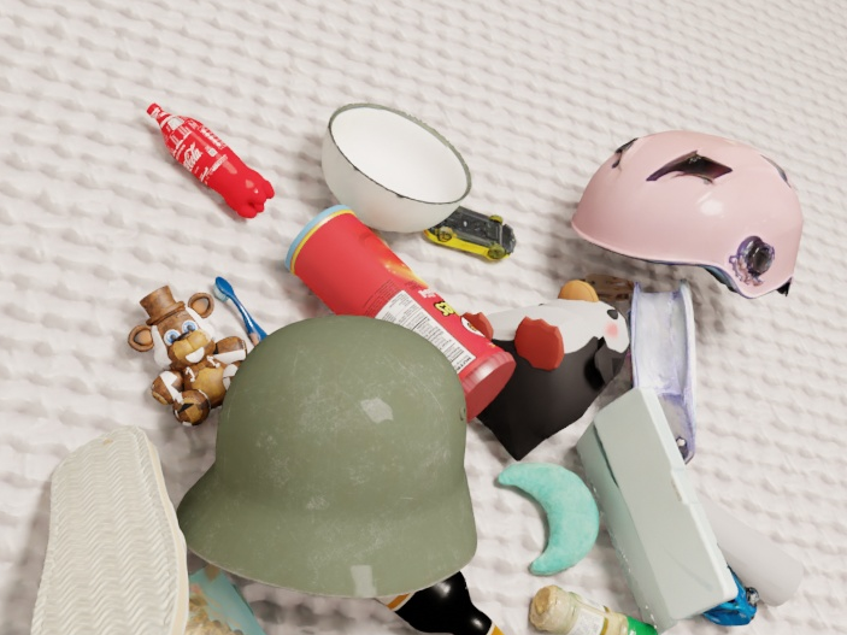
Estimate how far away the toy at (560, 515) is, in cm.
100.9
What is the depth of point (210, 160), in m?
1.010
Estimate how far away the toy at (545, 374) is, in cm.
105.6
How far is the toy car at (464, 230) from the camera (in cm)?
114.7
